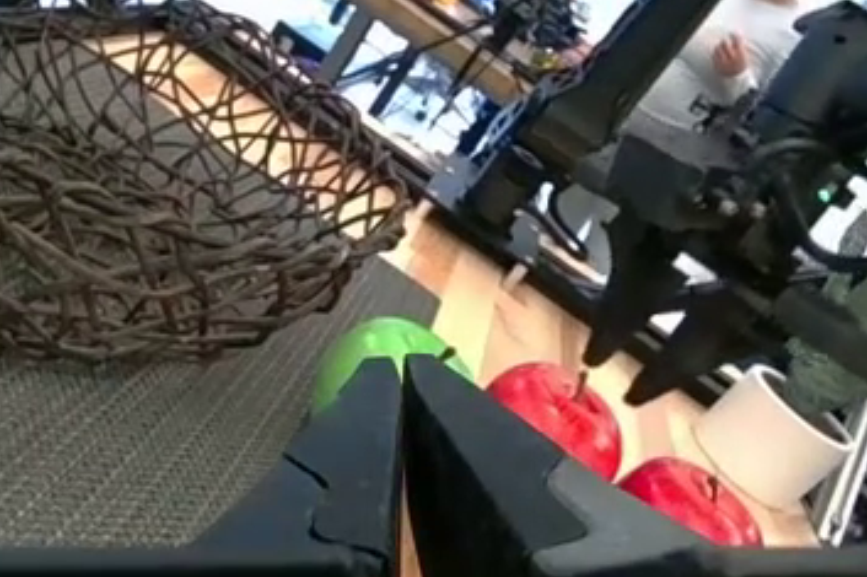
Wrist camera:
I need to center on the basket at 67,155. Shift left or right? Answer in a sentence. The basket is positioned to the gripper's left.
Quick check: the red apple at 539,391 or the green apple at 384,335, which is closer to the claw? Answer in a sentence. Of the red apple at 539,391 and the green apple at 384,335, the one with less distance to the fingertips is the green apple.
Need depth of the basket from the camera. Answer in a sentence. The basket lies at roughly 481 mm from the camera.
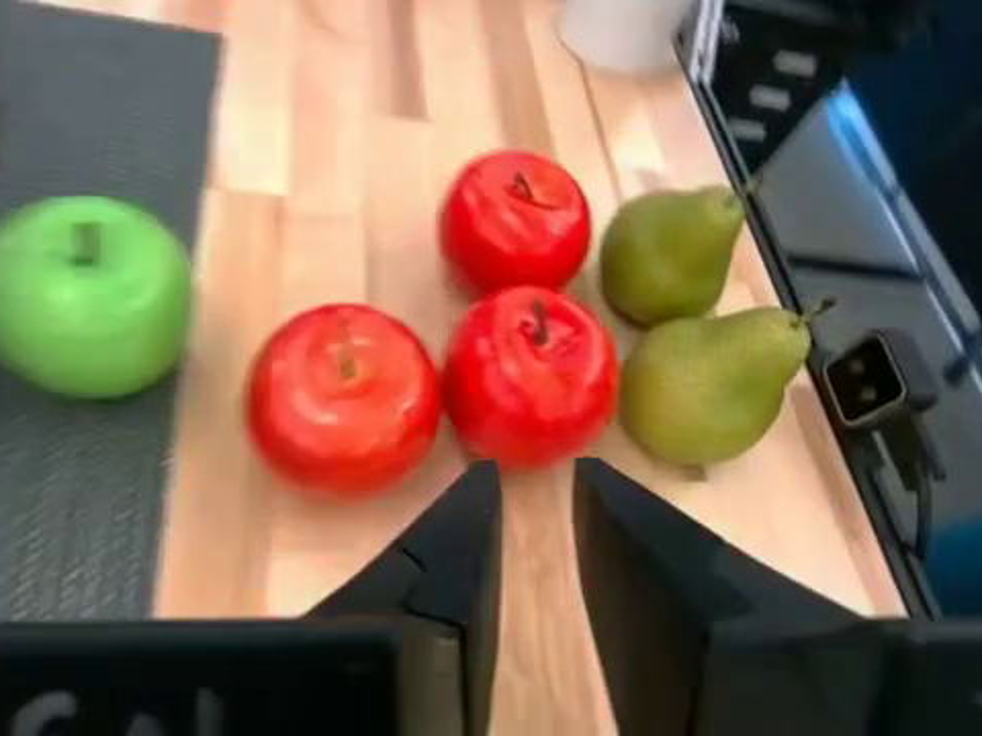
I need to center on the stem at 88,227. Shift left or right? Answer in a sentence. The stem at 88,227 is positioned to the gripper's left.
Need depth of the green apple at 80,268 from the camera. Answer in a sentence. The green apple at 80,268 lies at roughly 245 mm from the camera.
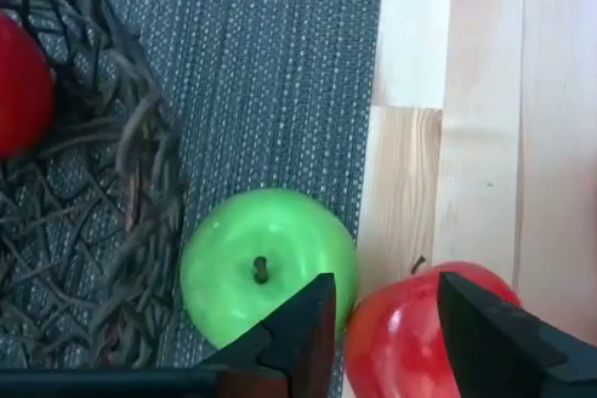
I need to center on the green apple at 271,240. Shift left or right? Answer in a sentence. The green apple at 271,240 is positioned to the gripper's left.
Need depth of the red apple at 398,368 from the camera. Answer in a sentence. The red apple at 398,368 lies at roughly 151 mm from the camera.
